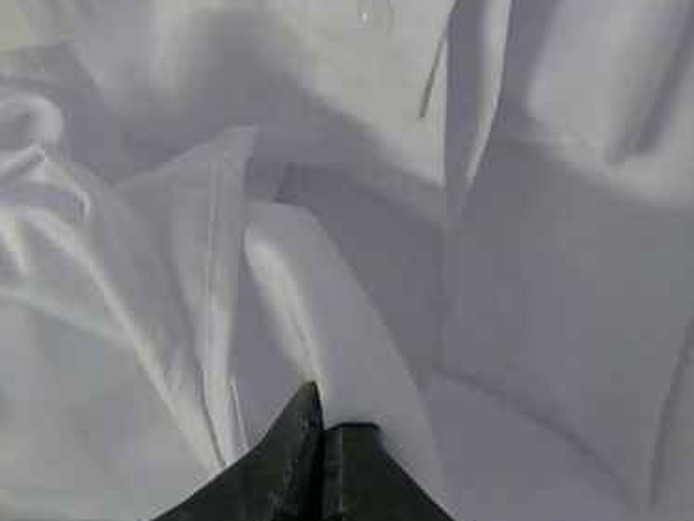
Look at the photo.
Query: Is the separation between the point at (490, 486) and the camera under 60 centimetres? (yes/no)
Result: yes
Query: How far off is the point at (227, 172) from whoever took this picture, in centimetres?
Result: 17.1 centimetres
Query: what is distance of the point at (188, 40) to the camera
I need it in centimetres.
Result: 25.7 centimetres
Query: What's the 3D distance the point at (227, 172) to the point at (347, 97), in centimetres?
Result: 6.4 centimetres
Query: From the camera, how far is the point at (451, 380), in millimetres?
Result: 261 millimetres
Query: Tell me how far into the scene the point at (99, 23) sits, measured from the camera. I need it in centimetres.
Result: 27.1 centimetres
